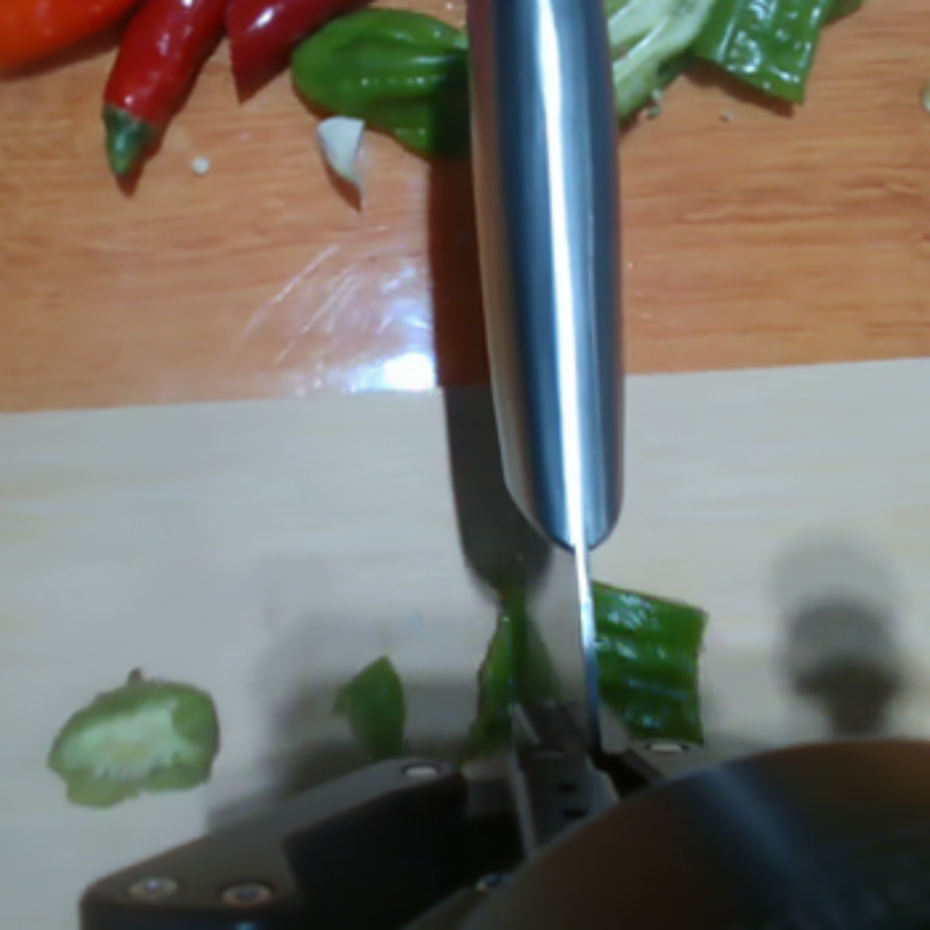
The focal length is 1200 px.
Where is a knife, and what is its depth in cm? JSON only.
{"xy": [544, 166], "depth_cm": 18.7}
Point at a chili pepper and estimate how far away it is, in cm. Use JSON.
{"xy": [171, 35], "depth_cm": 28.8}
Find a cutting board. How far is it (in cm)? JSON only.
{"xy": [219, 544], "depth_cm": 27.6}
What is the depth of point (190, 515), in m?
0.276
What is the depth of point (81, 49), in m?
0.302
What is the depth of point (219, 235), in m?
0.299
